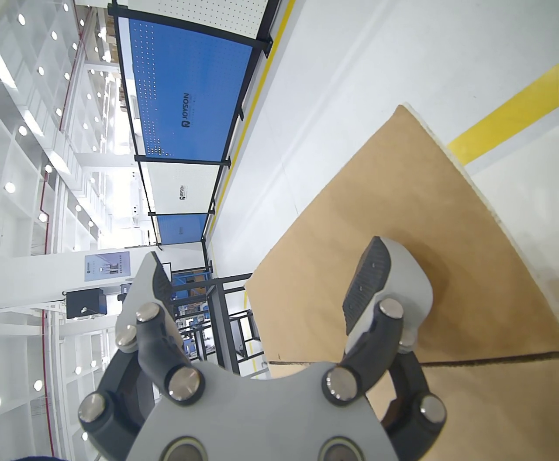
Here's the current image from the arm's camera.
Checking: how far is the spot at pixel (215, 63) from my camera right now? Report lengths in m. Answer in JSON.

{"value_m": 1.54}

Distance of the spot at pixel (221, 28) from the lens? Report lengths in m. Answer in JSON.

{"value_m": 1.35}

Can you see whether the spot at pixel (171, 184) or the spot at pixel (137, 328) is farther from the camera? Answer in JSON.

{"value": "spot at pixel (171, 184)"}

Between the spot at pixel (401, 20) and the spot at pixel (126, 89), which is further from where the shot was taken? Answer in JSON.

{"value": "spot at pixel (126, 89)"}

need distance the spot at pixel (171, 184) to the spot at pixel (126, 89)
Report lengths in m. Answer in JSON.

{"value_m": 1.27}

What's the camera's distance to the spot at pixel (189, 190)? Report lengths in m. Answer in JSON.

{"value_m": 2.86}

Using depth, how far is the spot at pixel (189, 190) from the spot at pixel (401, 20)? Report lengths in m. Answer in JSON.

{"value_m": 2.70}

